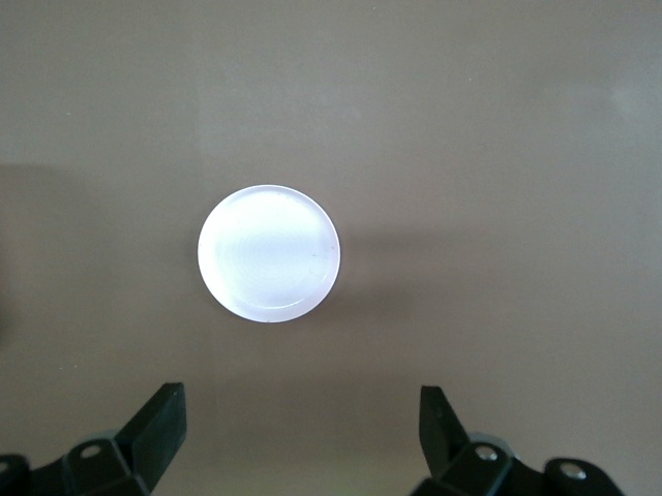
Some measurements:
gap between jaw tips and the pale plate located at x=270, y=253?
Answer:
38.8 cm
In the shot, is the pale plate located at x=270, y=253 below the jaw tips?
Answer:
no
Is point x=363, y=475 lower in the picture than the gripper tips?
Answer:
yes
